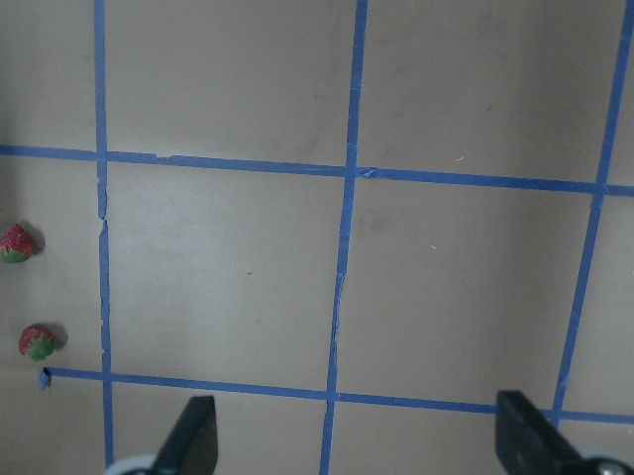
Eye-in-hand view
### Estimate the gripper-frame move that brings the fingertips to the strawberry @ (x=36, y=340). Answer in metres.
left: 0.305, down: 0.079, forward: 0.300

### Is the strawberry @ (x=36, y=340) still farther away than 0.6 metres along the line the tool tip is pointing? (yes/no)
no

